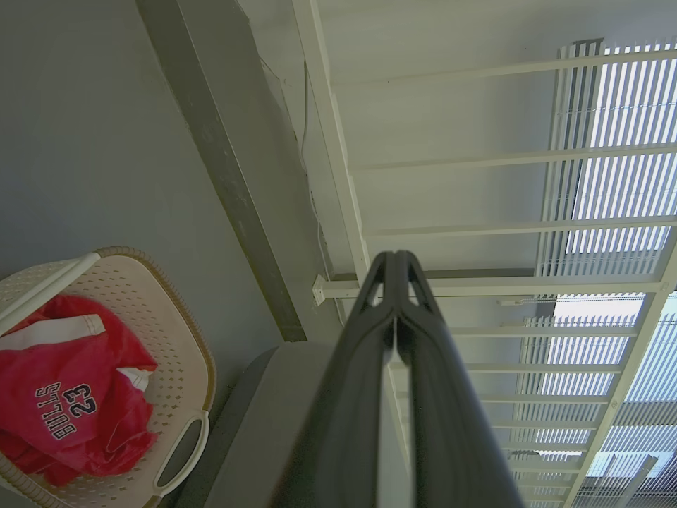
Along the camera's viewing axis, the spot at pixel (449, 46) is 79 cm out.
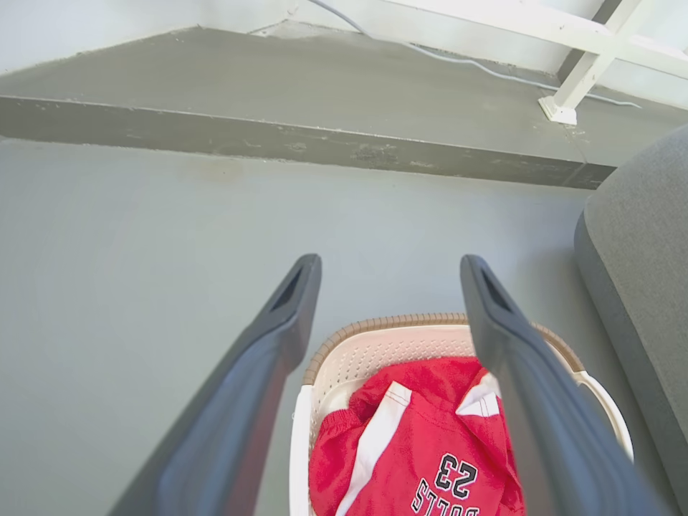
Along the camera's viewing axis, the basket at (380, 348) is 38 cm out.
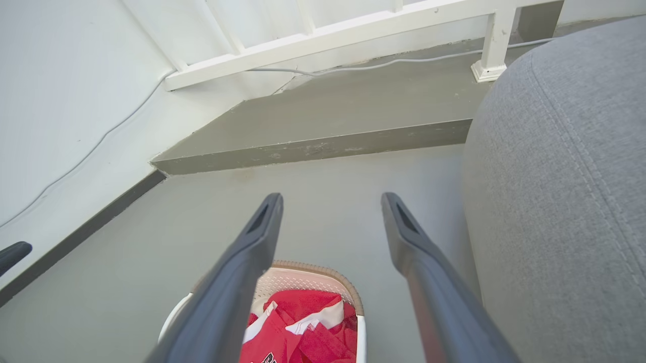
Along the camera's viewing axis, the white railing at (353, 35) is 55 cm out.
